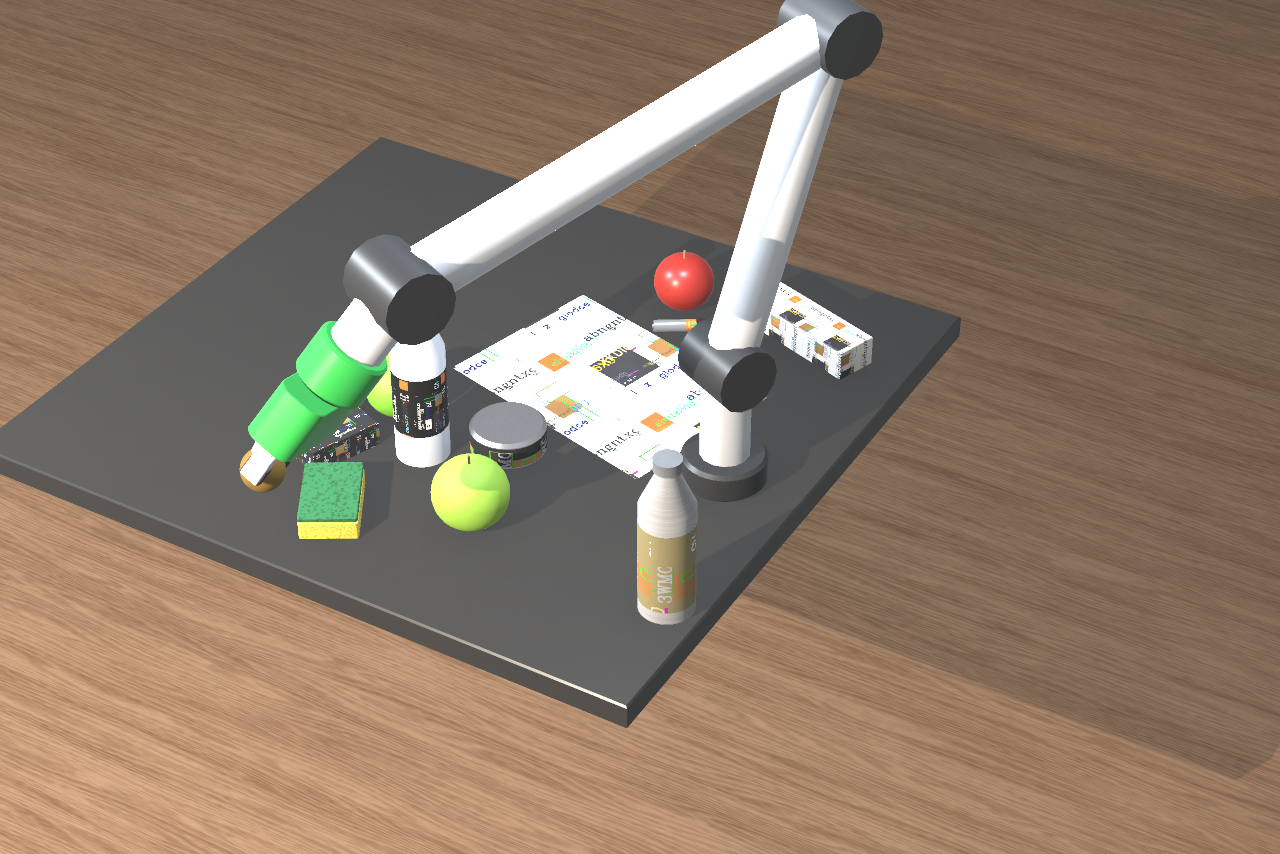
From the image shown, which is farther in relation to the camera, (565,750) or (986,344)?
(986,344)

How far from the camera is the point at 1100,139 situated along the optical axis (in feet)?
15.385

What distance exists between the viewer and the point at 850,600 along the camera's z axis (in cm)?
365.7

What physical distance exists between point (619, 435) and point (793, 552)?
0.952 metres

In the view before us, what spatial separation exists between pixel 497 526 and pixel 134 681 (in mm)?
1004

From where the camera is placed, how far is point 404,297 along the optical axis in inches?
89.01

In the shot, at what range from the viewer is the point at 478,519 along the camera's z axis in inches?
104.97

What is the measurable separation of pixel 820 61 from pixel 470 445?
605mm

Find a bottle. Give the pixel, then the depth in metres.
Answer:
(667, 543), 2.522 metres

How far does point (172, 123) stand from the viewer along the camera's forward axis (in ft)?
15.538

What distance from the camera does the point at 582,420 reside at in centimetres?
286.1

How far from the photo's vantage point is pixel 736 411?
2676mm

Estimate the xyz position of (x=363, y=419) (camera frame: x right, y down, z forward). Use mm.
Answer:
(-303, -8, 2814)

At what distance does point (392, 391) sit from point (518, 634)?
0.339 metres

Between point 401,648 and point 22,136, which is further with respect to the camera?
point 22,136

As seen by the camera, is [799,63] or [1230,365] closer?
[799,63]

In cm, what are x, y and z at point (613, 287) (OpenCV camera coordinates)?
(-3.2, -16.7, 307.6)

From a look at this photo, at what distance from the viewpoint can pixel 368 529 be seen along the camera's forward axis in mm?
2708
